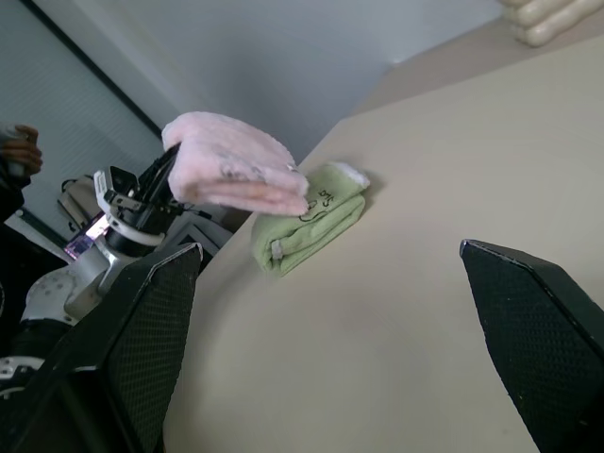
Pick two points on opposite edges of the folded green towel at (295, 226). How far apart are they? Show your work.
Actual span ~ 17.0 cm
Opposite edges: (254, 259), (361, 173)
Apparent span = sqrt((361 - 254)**2 + (259 - 173)**2) = 137 px
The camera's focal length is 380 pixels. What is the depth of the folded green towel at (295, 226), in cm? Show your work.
Distance = focal length * actual span / apparent span = 380 * 17.0 / 137 = 47.2 cm
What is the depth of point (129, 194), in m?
0.41
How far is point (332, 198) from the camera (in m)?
0.45
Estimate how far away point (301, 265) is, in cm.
46.3
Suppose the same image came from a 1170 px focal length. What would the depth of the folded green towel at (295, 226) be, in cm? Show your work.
Distance = focal length * actual span / apparent span = 1170 * 17.0 / 137 = 145.2 cm
